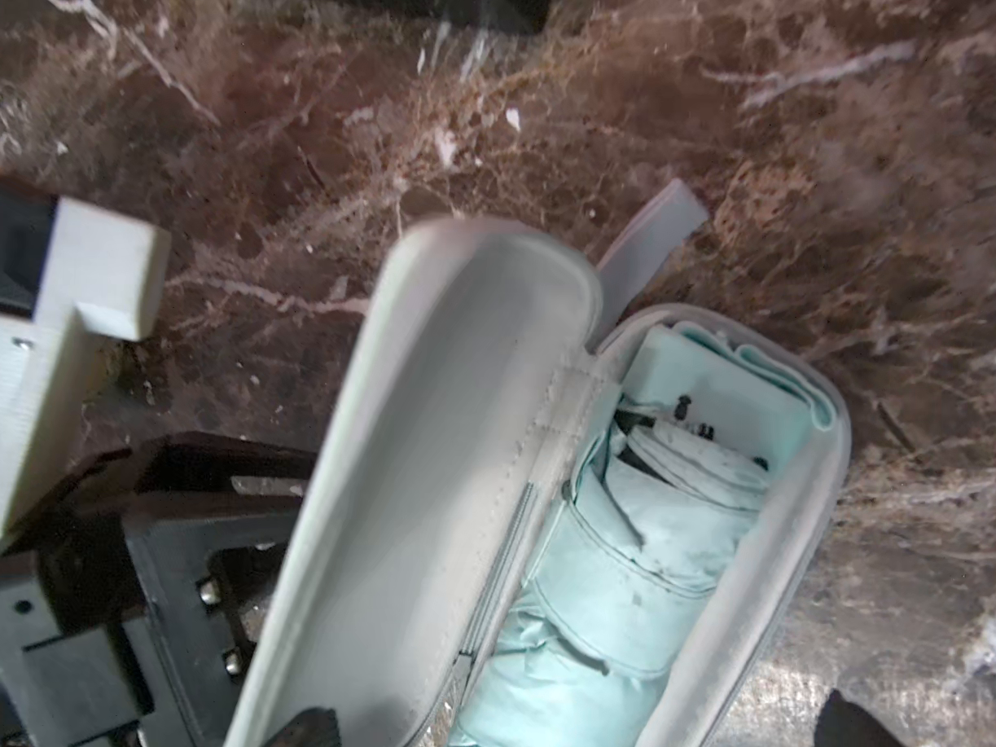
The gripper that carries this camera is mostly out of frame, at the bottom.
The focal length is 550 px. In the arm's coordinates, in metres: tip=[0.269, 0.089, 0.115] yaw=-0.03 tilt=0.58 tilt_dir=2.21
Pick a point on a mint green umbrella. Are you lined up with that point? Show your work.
Mint green umbrella: pixel (598, 596)
Spot straight below the gripper: (654, 616)
Gap right in the picture ≈ -0.014 m
Gap up in the picture ≈ 0.006 m
Picture right, in the arm's axes = (cos(yaw), sin(yaw)) = (cos(-0.03), sin(-0.03)) = (1.000, -0.030)
Picture up, in the arm's axes = (-sin(yaw), cos(yaw)) = (0.030, 1.000)
Move = gap right * picture right + gap up * picture up = -0.014 * (1.000, -0.030) + 0.006 * (0.030, 1.000) = (-0.014, 0.006) m
New position = tip + move = (0.269, 0.089) + (-0.014, 0.006) = (0.255, 0.095) m
Length of the move = sqrt((-0.014)^2 + 0.006^2) = 0.015 m
Lined up (within 0.02 m)? 0.015 < 0.02, so yes
